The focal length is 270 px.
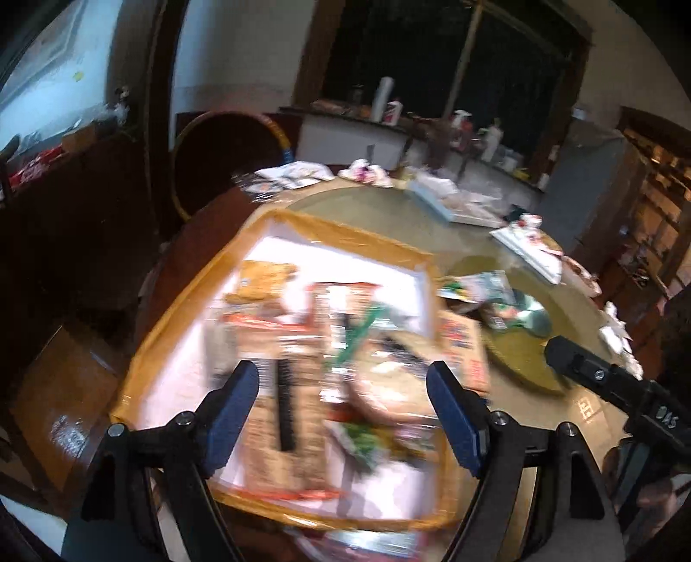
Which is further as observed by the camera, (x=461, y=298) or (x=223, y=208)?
(x=223, y=208)

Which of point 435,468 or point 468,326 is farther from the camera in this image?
point 468,326

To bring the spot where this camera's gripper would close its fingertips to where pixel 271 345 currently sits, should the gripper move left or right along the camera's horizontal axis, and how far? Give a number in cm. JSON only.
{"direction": "left", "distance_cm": 4.5}

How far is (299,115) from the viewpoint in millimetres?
1228

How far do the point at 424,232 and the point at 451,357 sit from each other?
1.162 feet

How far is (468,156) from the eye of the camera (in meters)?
1.36

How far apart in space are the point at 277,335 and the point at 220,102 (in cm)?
159.0

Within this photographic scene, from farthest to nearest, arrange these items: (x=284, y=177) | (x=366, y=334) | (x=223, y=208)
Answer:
1. (x=284, y=177)
2. (x=223, y=208)
3. (x=366, y=334)

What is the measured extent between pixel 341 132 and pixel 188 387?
1.52m

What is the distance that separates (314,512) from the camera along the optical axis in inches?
5.13

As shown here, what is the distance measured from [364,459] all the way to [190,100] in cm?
176.8

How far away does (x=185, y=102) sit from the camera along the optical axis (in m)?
1.05

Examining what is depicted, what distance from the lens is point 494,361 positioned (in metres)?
0.32

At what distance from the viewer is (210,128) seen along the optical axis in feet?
3.86

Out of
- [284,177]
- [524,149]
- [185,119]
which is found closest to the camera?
[284,177]

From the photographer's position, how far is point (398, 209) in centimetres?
59.7

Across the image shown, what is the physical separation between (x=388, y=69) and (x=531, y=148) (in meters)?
1.14

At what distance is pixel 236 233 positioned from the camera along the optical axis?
40.4cm

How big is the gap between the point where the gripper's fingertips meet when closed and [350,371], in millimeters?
52

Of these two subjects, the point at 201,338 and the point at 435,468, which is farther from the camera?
the point at 201,338

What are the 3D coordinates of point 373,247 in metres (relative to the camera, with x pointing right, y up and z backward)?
(0.042, 0.059, -0.348)

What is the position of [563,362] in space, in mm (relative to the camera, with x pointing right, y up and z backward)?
(123, -39, -106)

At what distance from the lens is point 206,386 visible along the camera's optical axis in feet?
0.60

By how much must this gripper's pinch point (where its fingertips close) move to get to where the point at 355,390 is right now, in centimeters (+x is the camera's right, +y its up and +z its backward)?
(0.9, -3.0, -3.8)

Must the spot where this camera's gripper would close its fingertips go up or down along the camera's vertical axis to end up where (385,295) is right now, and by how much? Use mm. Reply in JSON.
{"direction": "up", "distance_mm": 31}

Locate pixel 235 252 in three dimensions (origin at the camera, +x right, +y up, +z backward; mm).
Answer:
(-116, 43, -271)

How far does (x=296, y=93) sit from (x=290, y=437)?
1548 mm
